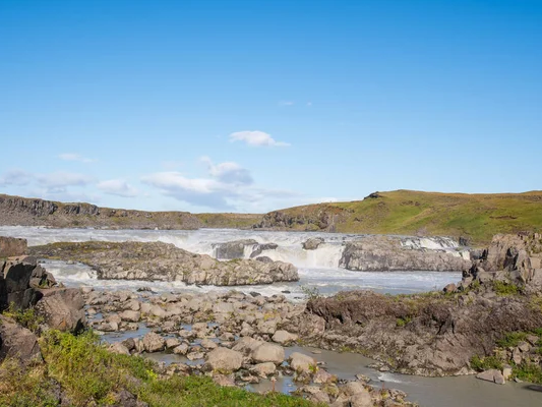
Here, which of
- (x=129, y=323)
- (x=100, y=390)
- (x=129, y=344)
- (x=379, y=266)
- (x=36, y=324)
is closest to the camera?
(x=100, y=390)

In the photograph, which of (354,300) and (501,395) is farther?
(354,300)

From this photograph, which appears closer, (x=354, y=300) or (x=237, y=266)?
(x=354, y=300)

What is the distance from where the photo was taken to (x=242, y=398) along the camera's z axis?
14.6 metres

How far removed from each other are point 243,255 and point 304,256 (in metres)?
9.70

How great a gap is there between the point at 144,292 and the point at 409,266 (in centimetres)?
4183

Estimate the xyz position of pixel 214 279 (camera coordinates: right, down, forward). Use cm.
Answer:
(-623, 831, 5020)

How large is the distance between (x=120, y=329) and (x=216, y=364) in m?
10.8

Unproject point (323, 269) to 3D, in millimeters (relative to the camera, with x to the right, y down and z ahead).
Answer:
(7928, 9858, 68528)

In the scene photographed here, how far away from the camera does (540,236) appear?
2718 cm

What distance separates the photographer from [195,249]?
77.6 m

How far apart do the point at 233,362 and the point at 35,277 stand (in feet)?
28.9

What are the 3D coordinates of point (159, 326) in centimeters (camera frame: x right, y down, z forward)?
(-710, 779, 2916)

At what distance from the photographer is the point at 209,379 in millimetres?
16682

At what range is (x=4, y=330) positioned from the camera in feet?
35.9

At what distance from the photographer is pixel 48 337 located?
1208cm

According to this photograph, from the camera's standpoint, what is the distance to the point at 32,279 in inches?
681

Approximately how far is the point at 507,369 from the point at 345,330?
337 inches

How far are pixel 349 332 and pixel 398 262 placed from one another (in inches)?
1826

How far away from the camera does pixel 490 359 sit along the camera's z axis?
2042 centimetres

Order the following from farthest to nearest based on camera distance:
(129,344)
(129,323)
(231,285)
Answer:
(231,285), (129,323), (129,344)

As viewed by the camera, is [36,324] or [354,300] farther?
[354,300]

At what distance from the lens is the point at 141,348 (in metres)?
23.0
